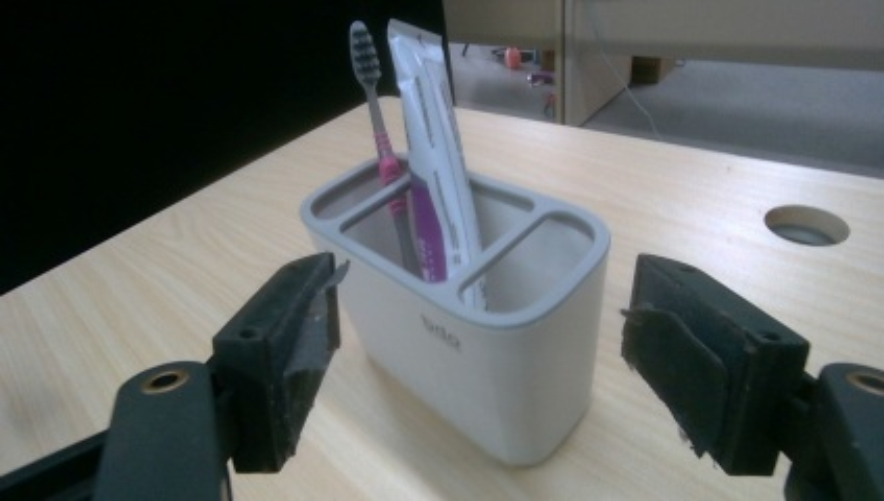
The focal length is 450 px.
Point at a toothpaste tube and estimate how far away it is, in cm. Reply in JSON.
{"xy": [447, 224], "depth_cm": 21.7}
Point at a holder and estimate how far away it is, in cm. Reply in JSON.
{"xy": [495, 364], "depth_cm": 16.5}
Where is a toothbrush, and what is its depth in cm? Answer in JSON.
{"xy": [363, 55], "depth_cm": 22.4}
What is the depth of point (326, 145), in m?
0.570
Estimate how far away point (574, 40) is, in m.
1.668
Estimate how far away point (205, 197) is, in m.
0.512
